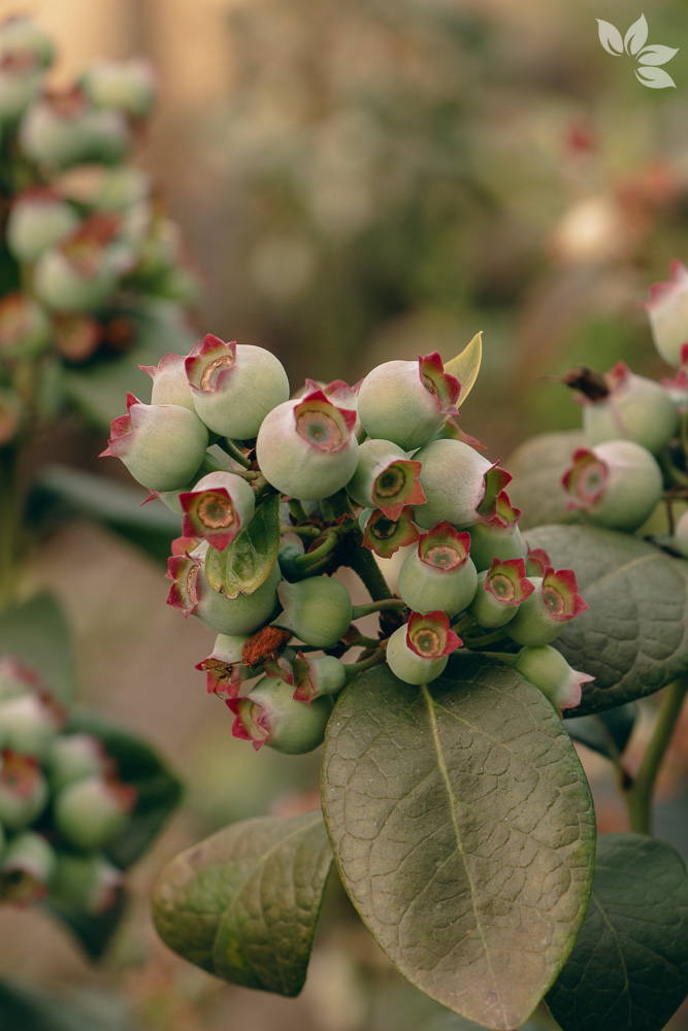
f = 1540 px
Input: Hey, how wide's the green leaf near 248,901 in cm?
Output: 2 cm
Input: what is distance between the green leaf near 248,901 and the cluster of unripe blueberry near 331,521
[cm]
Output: 6 cm
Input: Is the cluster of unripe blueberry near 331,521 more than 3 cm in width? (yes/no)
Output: yes
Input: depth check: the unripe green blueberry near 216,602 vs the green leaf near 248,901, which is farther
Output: the green leaf
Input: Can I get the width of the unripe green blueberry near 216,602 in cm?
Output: 1 cm
